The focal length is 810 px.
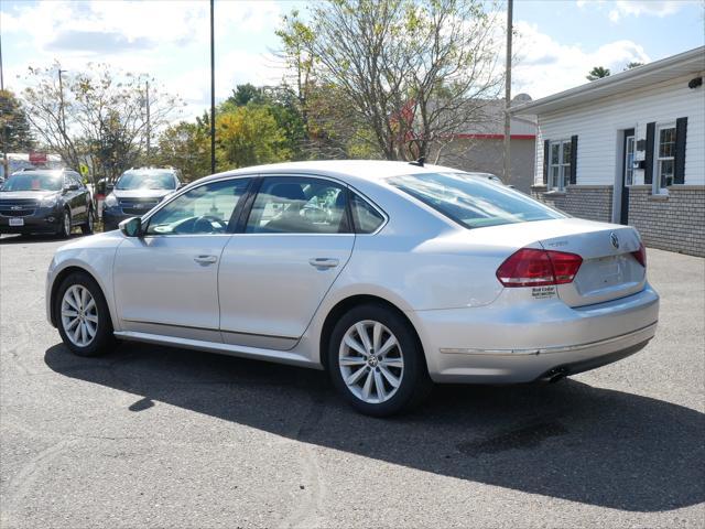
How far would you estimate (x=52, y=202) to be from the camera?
1908 centimetres

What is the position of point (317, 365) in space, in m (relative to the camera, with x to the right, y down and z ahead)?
(-0.23, 0.65, 5.28)

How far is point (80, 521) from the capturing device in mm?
3547

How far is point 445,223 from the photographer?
4.84m

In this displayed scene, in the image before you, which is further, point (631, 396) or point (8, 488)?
point (631, 396)

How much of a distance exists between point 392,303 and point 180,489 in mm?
1647

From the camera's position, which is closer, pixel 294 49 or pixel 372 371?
pixel 372 371

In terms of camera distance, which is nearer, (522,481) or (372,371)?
(522,481)

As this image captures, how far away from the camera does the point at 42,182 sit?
20.0m

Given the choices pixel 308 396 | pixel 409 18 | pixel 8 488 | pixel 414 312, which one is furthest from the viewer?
pixel 409 18

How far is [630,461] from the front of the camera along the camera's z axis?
165 inches

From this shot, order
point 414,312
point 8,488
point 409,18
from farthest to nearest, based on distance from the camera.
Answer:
point 409,18, point 414,312, point 8,488

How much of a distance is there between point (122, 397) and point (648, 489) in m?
3.40

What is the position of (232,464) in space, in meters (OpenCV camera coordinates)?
(-0.62, 1.04, 4.22)

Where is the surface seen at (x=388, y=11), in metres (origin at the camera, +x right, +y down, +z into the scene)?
(0.99, -6.97, 22.45)

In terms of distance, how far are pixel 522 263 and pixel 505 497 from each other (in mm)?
1297

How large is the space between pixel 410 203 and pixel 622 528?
2.31 m

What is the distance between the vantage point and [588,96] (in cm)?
1978

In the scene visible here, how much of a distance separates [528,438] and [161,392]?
2544 mm

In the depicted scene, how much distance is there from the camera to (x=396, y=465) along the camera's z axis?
4.20 m

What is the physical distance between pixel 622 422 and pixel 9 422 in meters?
3.70

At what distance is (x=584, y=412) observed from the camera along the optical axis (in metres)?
5.06

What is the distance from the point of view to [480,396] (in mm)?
5484
